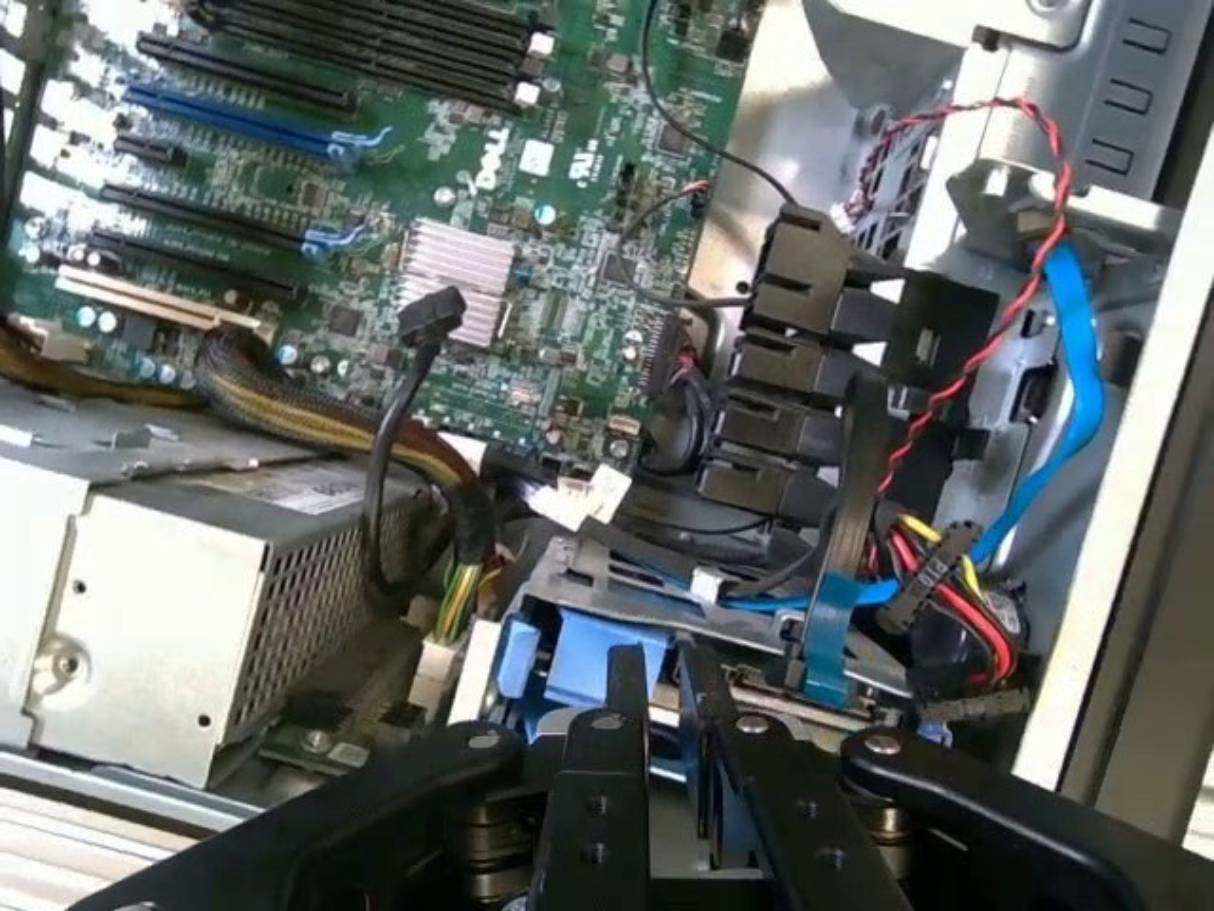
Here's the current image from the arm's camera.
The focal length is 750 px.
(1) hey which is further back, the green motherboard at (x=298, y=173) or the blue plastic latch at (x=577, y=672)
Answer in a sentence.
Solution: Looking at the green motherboard at (x=298, y=173) and the blue plastic latch at (x=577, y=672), the one further back is the green motherboard.
